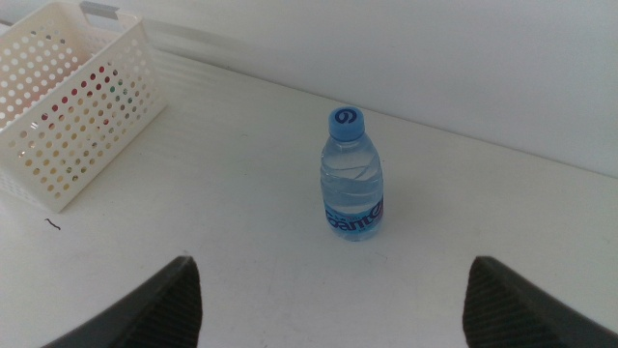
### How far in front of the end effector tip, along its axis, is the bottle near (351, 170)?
around 27.3 centimetres

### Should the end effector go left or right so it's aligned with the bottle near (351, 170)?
right

